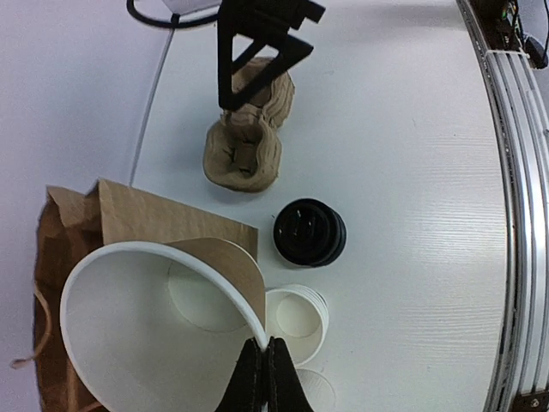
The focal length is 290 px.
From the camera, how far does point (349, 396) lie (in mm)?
362

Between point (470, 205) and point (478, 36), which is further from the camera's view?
point (478, 36)

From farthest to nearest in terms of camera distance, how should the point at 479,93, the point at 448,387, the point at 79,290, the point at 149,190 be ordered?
the point at 149,190
the point at 479,93
the point at 448,387
the point at 79,290

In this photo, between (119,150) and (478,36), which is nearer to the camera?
(478,36)

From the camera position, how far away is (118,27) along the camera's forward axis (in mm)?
529

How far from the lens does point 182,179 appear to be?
1.788 feet

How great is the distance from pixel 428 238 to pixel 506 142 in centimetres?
22.2

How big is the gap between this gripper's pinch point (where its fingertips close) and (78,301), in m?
0.078

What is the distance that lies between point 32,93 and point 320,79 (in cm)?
51.6

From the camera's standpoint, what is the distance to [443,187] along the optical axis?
0.389m

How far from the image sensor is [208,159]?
1.403 feet

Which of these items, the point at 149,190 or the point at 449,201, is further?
the point at 149,190

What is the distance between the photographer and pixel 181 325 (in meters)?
0.159

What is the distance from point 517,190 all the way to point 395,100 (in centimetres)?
25.4

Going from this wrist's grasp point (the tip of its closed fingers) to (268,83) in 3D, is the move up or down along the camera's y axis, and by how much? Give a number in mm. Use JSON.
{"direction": "up", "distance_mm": 138}

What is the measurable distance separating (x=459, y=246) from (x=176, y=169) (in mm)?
516

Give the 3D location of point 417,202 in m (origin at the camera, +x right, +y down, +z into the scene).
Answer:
(0.226, 0.002, 0.398)

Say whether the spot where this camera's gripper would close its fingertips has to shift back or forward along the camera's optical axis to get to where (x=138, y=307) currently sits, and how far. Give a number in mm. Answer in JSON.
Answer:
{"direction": "forward", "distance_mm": 45}

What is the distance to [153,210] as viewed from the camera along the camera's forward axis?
0.788 feet

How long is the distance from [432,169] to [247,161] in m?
0.290

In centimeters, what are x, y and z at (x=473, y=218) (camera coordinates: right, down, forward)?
(31.0, 2.6, 36.3)

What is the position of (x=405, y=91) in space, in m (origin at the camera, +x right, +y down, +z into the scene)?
(0.239, -0.188, 0.439)

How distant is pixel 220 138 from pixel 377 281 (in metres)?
0.316

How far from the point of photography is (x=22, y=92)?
345 mm

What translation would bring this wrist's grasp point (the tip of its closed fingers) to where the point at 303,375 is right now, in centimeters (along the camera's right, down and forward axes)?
(5.6, 21.0, 29.2)

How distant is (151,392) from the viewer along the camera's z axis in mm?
109

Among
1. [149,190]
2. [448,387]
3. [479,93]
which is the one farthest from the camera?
[149,190]
